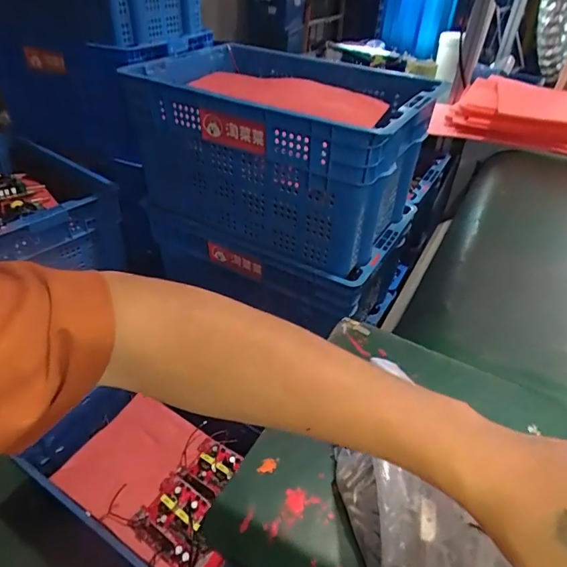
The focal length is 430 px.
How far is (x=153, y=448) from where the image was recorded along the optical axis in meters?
1.027

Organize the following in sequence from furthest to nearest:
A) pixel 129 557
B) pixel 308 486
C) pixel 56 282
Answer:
1. pixel 129 557
2. pixel 308 486
3. pixel 56 282

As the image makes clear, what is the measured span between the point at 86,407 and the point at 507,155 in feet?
4.086

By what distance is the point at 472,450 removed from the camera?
0.207 metres

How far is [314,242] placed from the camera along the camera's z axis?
0.849 m

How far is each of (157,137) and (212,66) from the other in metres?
0.264

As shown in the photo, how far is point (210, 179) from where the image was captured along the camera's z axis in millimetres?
916

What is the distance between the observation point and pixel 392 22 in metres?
1.695

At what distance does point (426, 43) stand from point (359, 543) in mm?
1832

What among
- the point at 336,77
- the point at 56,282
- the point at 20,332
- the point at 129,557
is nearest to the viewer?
the point at 20,332

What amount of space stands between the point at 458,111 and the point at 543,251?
1.475ft

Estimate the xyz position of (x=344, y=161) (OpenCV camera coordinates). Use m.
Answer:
(0.100, -0.199, 0.700)

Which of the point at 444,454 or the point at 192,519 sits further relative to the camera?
the point at 192,519

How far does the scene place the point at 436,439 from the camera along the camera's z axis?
0.685 feet

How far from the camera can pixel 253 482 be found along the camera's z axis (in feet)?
1.207

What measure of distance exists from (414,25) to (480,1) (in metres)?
0.587

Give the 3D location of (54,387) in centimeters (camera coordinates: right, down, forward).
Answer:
(-11.4, 5.2, 21.4)

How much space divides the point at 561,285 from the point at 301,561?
117.8cm

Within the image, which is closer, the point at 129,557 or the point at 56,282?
the point at 56,282

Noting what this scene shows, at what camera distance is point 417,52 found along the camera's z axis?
171.9 centimetres

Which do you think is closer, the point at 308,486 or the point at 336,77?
the point at 308,486

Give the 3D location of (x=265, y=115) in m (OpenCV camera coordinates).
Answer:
(-0.031, -0.289, 0.736)

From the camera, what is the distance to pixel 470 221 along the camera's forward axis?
0.764 metres
